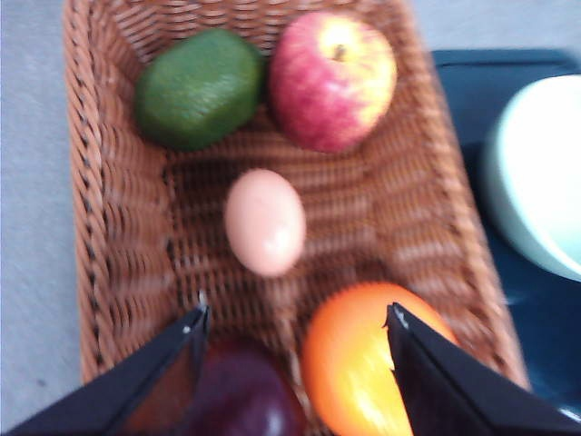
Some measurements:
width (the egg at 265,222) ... 4.4 cm.
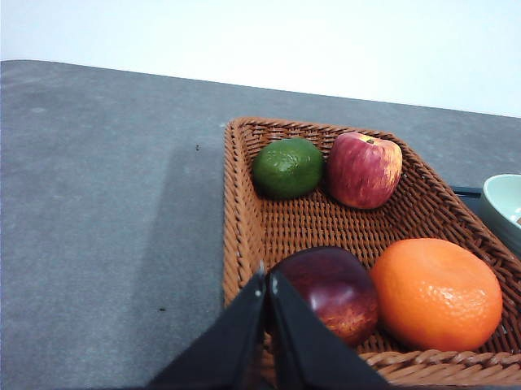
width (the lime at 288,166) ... 7.1 cm.
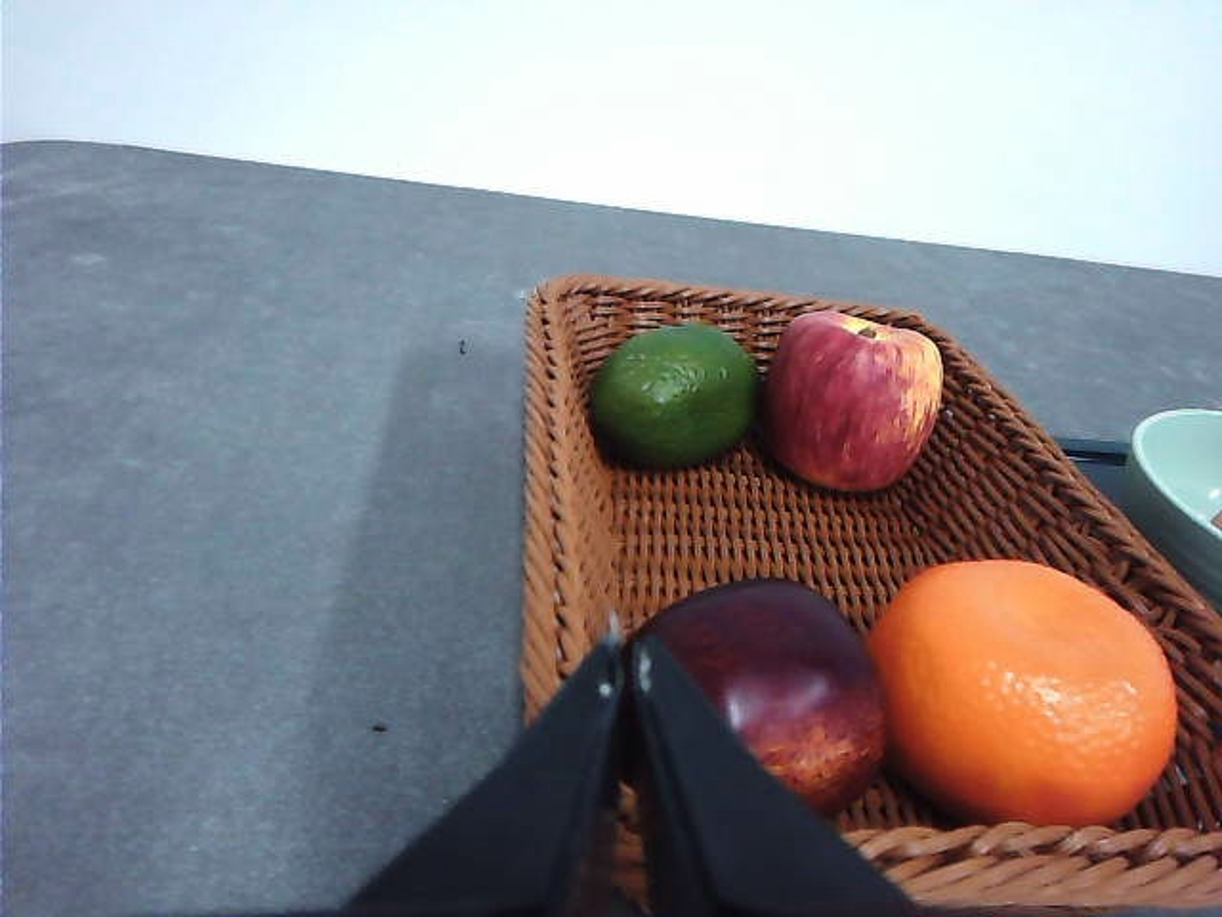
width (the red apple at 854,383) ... 6.7 cm.
